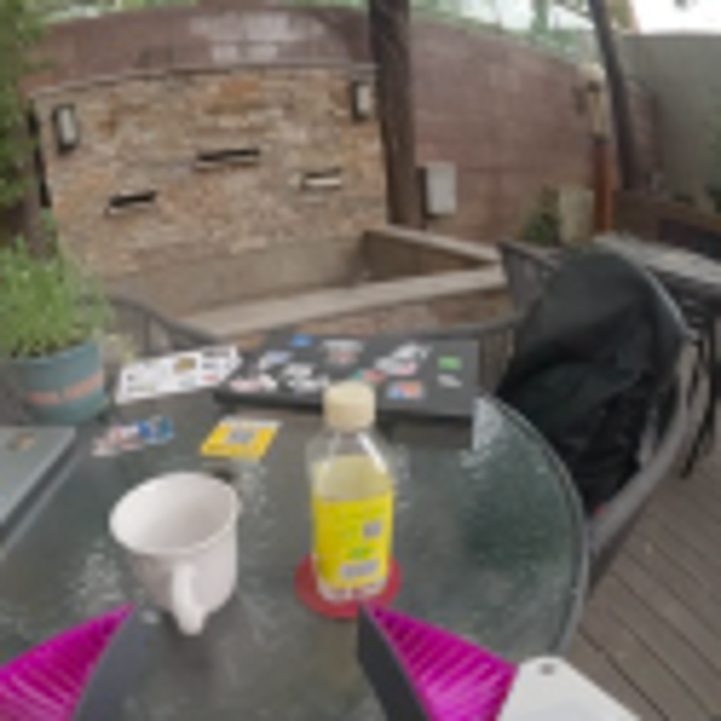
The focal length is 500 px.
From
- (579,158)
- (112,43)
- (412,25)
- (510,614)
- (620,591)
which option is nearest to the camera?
(510,614)

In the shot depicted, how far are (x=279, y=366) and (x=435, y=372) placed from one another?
0.237 m

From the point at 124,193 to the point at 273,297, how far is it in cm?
141.4

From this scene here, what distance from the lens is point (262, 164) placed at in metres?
3.575

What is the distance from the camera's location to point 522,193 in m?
4.958

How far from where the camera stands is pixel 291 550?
1.421 feet

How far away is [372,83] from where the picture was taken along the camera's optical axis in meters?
3.815

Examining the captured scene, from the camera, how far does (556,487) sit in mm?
529

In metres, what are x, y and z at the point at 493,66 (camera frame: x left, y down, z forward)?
(-1.511, -2.984, 4.348)

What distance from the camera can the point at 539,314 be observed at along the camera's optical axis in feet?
3.039

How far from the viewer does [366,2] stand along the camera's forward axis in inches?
137.87

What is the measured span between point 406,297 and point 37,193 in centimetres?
248.9

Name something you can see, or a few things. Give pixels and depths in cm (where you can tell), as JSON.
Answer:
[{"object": "small bottle", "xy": [348, 504], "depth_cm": 33.7}, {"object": "black chair", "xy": [625, 366], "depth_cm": 75.1}, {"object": "potted plant", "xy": [37, 325], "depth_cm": 63.0}, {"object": "white mug", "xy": [175, 545]}]

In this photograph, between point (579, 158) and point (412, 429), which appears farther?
point (579, 158)

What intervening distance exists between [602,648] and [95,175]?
3.746 metres

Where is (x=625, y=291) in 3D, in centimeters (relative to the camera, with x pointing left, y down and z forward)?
(-47.9, -13.1, 79.6)

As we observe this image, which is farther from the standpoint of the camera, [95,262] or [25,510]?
[95,262]

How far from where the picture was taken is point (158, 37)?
2958 mm
